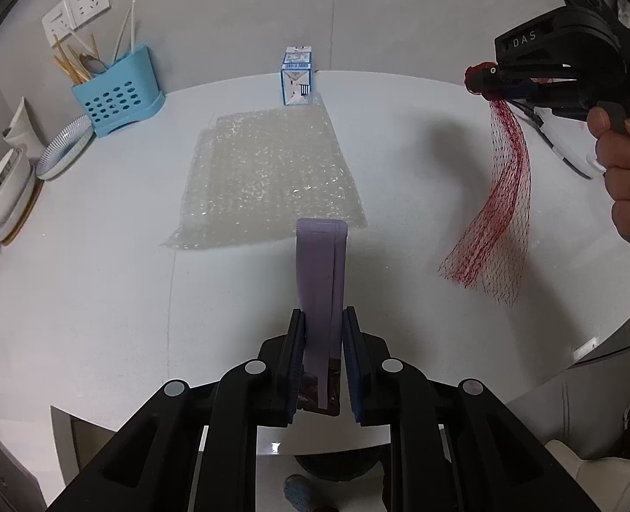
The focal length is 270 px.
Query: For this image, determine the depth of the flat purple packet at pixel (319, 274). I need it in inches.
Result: 4.4in
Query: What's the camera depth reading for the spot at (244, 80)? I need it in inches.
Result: 15.6in
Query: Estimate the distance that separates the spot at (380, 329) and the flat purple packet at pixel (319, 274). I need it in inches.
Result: 5.0in
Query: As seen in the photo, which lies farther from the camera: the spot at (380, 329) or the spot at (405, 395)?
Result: The spot at (380, 329)
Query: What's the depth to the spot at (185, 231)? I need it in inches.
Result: 10.0in
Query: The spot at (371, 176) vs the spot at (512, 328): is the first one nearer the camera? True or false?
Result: False
